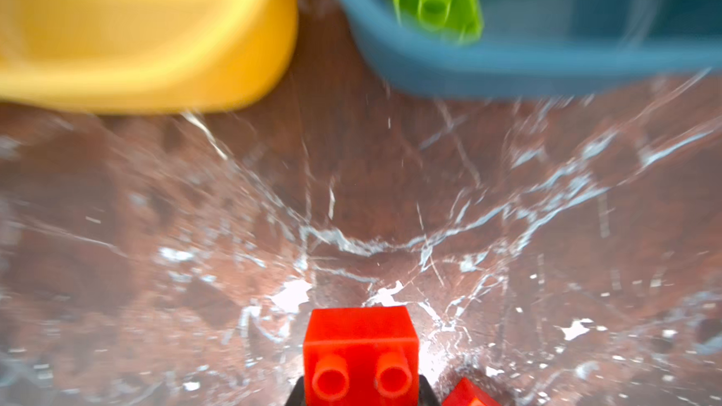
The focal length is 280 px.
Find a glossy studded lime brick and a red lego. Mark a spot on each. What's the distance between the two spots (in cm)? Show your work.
Glossy studded lime brick: at (446, 9), depth ≈ 11.4 cm
Red lego: at (361, 343), depth ≈ 7.2 cm
Difference in the image plane ≈ 11.8 cm
Depth difference = 11.4 - 7.2 = 4.2 cm
Total distance = √(difference in the image plane² + depth difference²) = √(11.8² + 4.2²) = 12.5 cm
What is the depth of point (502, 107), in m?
0.141
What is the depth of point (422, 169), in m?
0.145
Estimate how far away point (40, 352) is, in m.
0.160
